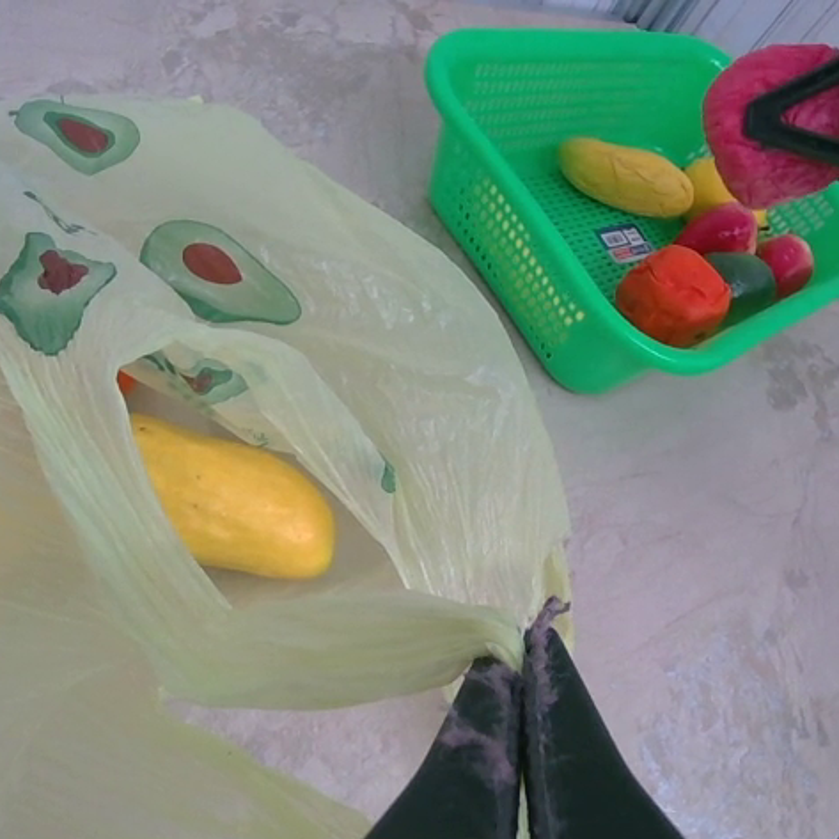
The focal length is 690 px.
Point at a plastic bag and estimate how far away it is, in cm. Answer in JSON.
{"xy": [352, 355], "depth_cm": 31.0}
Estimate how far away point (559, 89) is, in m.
0.51
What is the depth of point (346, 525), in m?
0.33
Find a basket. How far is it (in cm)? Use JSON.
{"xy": [513, 93], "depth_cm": 48.5}
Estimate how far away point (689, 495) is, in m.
0.47
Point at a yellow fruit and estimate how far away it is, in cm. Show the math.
Pixel: (635, 181)
Edges: (561, 164), (693, 194)
Apparent span = √((693 - 561)² + (194 - 164)²) = 135 px
Real span ≈ 11.5 cm
Distance from the camera = focal length × real span / apparent span = 690 × 11.5 / 135 = 58.8 cm
